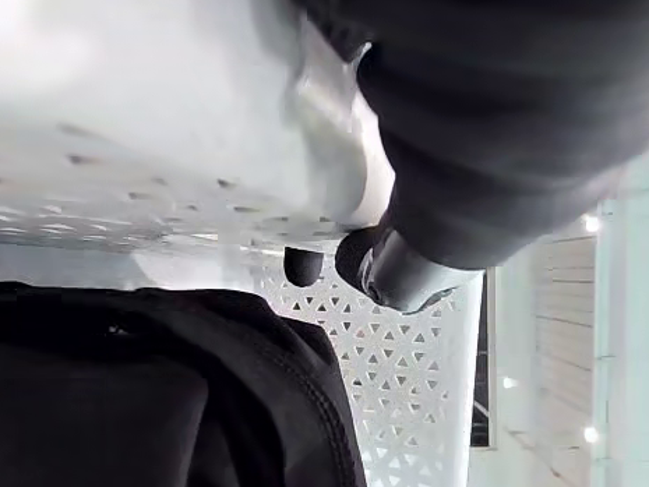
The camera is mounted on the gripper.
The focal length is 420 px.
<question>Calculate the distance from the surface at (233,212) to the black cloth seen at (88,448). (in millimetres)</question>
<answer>59 mm</answer>
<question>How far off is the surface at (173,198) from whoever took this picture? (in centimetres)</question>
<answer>8.6 cm</answer>
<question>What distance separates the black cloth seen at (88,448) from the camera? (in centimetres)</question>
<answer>7.8 cm</answer>
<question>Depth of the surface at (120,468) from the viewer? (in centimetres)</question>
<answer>7.8 cm</answer>
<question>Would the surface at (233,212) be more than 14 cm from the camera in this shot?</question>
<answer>No</answer>
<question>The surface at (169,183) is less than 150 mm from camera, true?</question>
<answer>Yes</answer>
